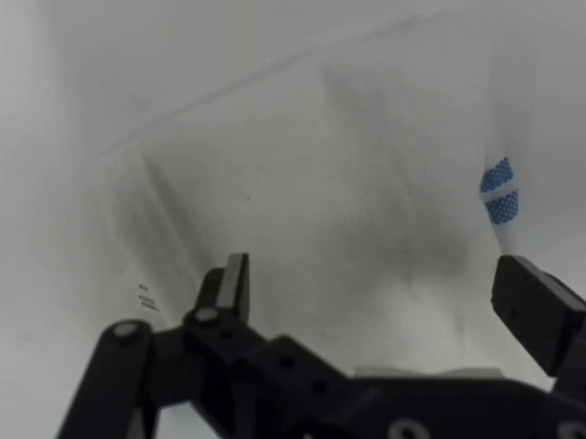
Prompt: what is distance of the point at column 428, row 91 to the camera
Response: 17.4 centimeters.

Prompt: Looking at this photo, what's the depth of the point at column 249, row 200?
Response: 19.2 centimeters.

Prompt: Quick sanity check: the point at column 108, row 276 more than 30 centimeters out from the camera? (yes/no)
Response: No.

